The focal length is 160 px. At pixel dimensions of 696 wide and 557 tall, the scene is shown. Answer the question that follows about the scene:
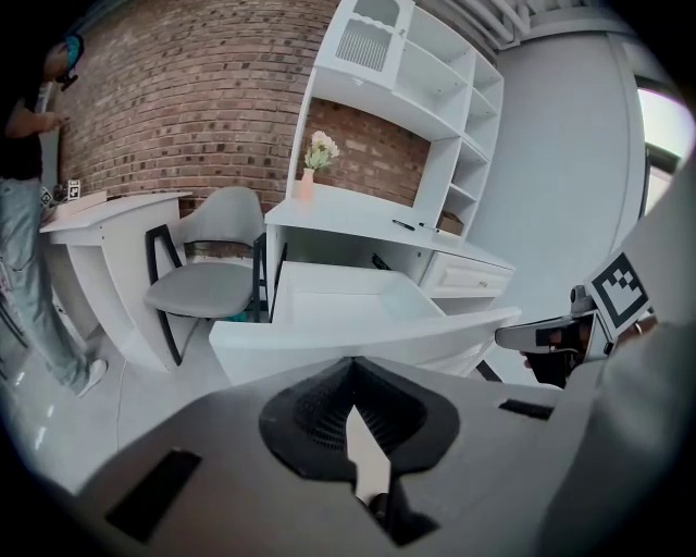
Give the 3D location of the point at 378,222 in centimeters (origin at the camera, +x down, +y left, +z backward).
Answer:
(-16.5, -9.0, -48.4)

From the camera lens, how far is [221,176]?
25.46 inches

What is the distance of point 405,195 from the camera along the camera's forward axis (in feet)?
3.19

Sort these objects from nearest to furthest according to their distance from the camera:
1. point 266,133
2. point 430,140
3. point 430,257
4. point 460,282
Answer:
point 430,257
point 460,282
point 266,133
point 430,140

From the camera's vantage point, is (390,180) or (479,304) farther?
(390,180)

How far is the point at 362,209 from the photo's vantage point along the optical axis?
0.86 m

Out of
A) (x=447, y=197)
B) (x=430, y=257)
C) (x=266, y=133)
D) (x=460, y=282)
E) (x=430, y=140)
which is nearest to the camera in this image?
(x=430, y=257)

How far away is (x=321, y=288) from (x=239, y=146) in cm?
85.3

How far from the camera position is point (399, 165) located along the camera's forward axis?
34.06 inches

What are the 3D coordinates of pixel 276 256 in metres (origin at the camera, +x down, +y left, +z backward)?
(-0.045, 0.165, -0.353)

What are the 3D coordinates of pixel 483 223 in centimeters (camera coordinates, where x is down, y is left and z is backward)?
(-38.5, -97.5, -97.5)

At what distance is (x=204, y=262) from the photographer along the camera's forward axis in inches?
25.22

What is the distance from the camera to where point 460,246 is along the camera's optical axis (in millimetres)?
548

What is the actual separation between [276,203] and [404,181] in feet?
2.54

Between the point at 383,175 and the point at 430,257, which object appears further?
the point at 383,175

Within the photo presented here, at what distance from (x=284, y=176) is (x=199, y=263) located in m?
0.61

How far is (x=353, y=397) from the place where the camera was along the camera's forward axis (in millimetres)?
99

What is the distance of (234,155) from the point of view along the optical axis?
61.6 centimetres

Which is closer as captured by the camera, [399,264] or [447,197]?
[399,264]

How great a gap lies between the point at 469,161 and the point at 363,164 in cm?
67.1

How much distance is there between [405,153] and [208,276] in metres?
1.21

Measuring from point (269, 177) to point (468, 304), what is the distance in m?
1.29

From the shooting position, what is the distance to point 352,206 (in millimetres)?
843
